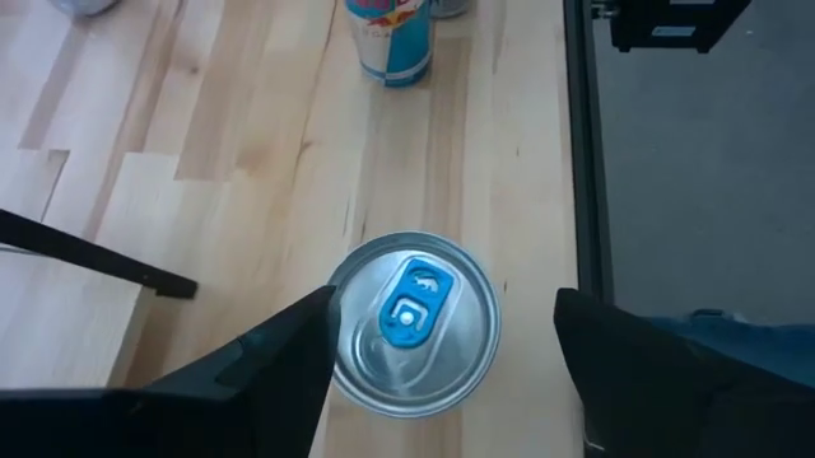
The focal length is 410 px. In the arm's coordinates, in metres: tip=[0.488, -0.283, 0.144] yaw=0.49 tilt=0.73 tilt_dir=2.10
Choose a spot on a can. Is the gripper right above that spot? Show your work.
Can: at (414, 319)
Going straight down, the gripper lands at: (448, 307)
Gap right in the image ≈ -0.009 m
Gap up in the image ≈ -0.003 m
Image right, in the arm's axes = (cos(yaw), sin(yaw)) = (cos(0.49), sin(0.49)) = (0.882, 0.471)
Image up, in the arm's axes = (-sin(yaw), cos(yaw)) = (-0.471, 0.882)
Move = gap right × image right + gap up × image up = -0.009 × (0.882, 0.471) + (-0.003) × (-0.471, 0.882) = (-0.007, -0.007) m
New position = tip + move = (0.488, -0.283) + (-0.007, -0.007) = (0.481, -0.290) m
Distance to move = √((-0.007)² + (-0.007)²) = 0.010 m
Lined up (within 0.02 m)? 0.010 < 0.02, so yes
